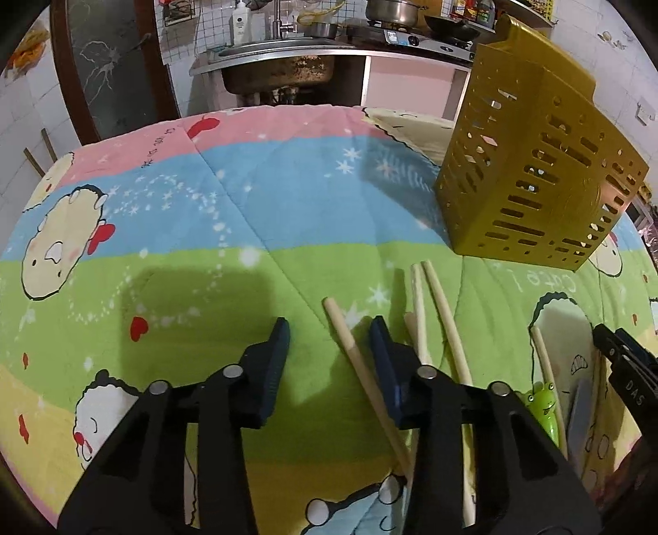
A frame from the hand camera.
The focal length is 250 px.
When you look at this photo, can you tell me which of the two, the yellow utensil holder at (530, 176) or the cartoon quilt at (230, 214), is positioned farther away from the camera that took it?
the cartoon quilt
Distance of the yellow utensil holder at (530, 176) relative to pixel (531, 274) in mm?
approx. 83mm
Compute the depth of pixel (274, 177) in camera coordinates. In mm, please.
approx. 178mm
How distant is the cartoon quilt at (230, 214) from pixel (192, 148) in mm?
approx. 113mm
